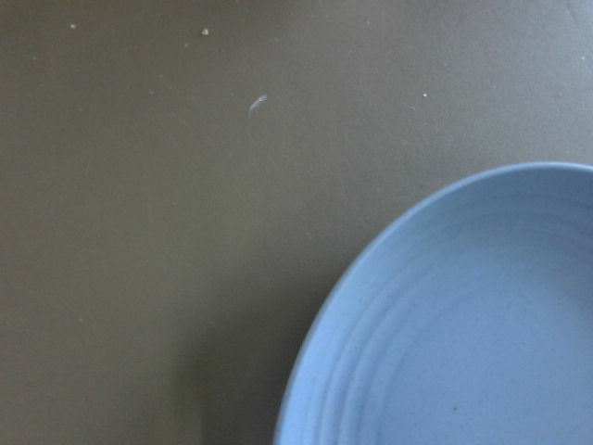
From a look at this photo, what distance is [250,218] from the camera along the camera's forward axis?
0.167 metres

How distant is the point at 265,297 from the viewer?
6.50 inches

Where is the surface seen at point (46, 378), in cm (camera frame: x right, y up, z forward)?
(-8.5, -5.2, 14.6)

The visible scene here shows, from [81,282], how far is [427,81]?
16.3cm

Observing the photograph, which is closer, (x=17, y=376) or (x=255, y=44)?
(x=17, y=376)

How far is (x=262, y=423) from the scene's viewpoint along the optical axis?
15.9cm

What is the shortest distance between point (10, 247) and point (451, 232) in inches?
6.34

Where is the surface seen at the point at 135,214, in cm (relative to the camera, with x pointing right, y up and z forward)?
(-5.9, 0.4, 15.9)

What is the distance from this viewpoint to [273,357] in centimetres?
16.3

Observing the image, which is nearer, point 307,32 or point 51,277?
point 51,277

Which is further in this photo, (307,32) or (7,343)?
(307,32)

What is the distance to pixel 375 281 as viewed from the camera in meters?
0.157

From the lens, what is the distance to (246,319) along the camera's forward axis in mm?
163

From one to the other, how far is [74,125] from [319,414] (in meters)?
0.136

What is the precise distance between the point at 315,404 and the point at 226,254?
62mm

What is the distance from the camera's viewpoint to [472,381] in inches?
6.88

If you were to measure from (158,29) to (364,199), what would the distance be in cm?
10.6

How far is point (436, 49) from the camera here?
195 mm

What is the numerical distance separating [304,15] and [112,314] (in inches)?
5.59

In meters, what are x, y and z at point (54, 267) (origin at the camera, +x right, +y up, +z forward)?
(-0.085, -0.015, 0.151)

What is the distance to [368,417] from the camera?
163 mm
